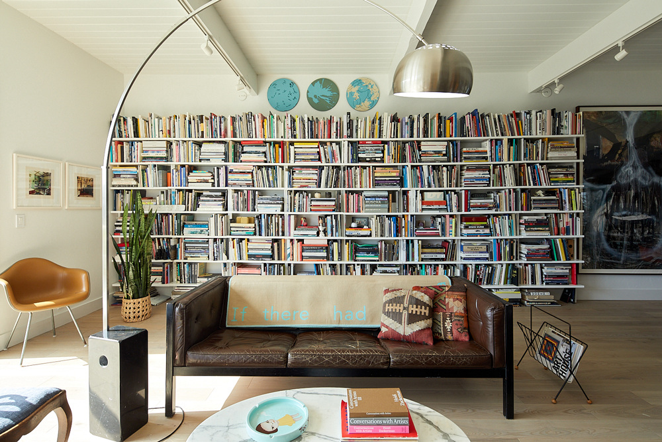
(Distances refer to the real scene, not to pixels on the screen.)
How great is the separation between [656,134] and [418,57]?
5097 millimetres

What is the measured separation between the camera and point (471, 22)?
12.2ft

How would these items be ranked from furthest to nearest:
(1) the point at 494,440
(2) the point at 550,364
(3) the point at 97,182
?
1. (3) the point at 97,182
2. (2) the point at 550,364
3. (1) the point at 494,440

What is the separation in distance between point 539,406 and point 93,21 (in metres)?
4.84

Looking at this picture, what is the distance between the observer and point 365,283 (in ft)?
9.57

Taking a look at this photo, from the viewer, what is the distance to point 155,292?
16.3ft

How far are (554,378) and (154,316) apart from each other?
3.90m

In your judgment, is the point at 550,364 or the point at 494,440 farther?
the point at 550,364

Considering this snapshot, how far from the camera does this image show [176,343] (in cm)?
230

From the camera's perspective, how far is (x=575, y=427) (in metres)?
2.19

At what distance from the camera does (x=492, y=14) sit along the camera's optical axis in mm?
3557

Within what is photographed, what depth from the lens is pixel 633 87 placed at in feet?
16.5

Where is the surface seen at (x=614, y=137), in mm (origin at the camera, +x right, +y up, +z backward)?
(3705, 1089, -5020)

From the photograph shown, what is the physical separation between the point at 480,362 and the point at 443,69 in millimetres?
1668

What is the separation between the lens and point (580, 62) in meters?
4.02

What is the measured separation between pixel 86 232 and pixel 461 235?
14.8 ft

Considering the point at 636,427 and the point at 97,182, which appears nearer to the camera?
the point at 636,427

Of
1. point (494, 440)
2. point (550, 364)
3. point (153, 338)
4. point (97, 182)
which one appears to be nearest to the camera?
point (494, 440)

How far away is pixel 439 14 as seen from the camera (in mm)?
3543

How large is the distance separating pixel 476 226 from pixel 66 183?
4715 millimetres

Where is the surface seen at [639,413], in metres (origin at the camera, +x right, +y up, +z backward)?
(1.87, -1.17, -2.33)

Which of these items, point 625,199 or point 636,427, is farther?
point 625,199

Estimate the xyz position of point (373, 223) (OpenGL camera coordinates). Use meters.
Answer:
(0.53, -0.03, -4.78)
